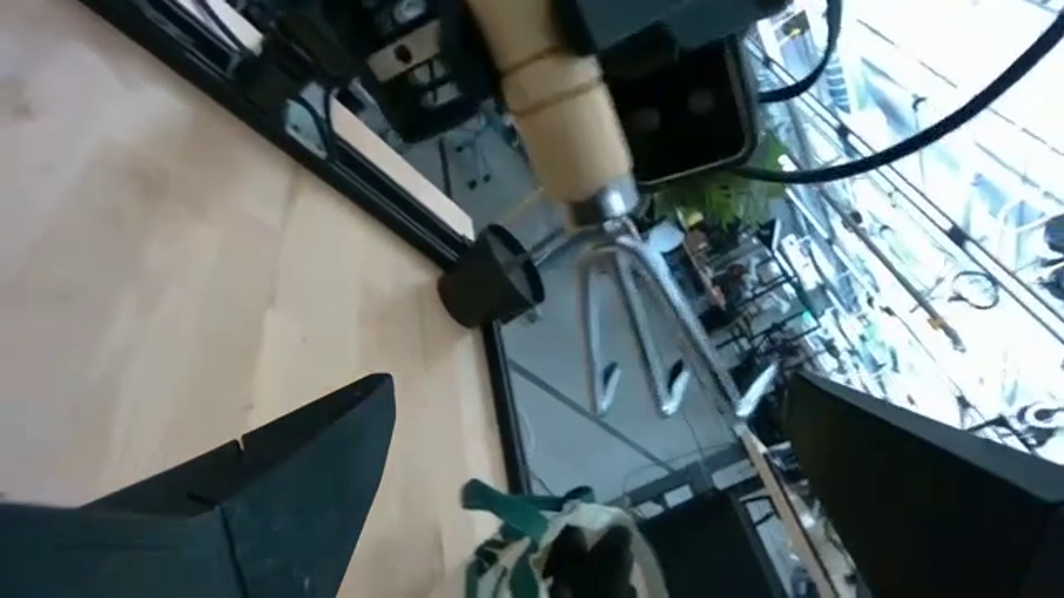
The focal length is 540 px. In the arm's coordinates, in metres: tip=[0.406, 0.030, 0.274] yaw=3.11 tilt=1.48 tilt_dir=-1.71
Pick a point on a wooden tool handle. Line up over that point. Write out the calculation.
Wooden tool handle: pixel (556, 93)
Spot straight below the gripper: below the image
Offset right in the image ≈ -0.047 m
Offset up in the image ≈ 0.012 m
Image right, in the arm's axes = (cos(yaw), sin(yaw)) = (cos(3.11), sin(3.11)) = (-1.000, 0.032)
Image up, in the arm's axes = (-sin(yaw), cos(yaw)) = (-0.032, -1.000)
Move = offset right * image right + offset up * image up = -0.047 * (-1.000, 0.032) + 0.012 * (-0.032, -1.000) = (0.047, -0.014) m
Goal = tip + move = (0.406, 0.030) + (0.047, -0.014) = (0.453, 0.016) m
Length of the move = sqrt(0.047^2 + (-0.014)^2) = 0.049 m
Already lined up (within 0.02 m)? 0.049 >= 0.02, so no
